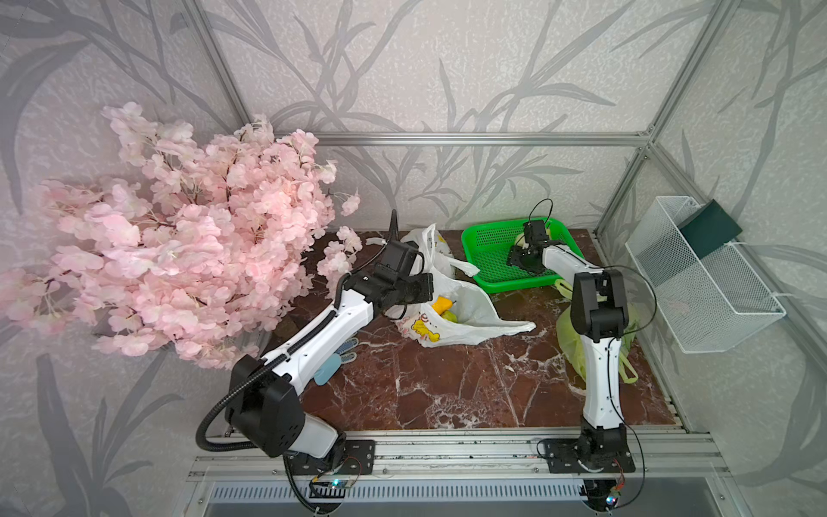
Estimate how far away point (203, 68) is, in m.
0.78
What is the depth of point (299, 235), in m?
0.57
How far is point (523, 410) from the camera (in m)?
0.82
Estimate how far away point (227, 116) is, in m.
0.86
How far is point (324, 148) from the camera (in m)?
1.00
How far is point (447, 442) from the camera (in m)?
0.78
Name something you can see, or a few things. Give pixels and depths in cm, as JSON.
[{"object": "pink artificial blossom tree", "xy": [197, 245], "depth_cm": 42.7}, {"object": "dark green card", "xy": [706, 231], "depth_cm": 74.4}, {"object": "white wire mesh basket", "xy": [716, 307], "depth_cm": 62.1}]
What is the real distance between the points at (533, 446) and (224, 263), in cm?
80.5
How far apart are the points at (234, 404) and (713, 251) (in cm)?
97.6
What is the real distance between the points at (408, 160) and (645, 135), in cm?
72.6
